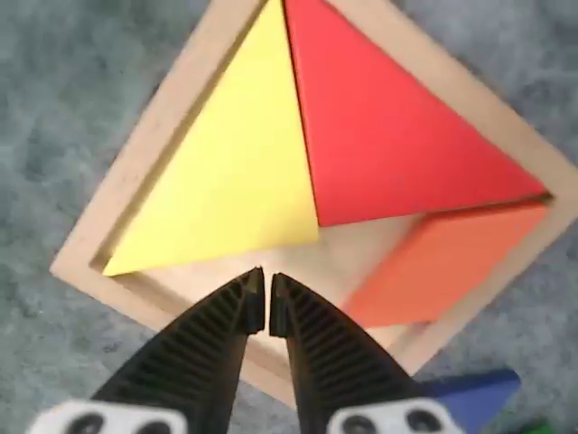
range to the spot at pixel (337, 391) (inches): 3.2
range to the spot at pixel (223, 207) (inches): 4.9
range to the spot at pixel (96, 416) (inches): 2.8
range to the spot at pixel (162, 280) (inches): 5.5
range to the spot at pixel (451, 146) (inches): 4.6
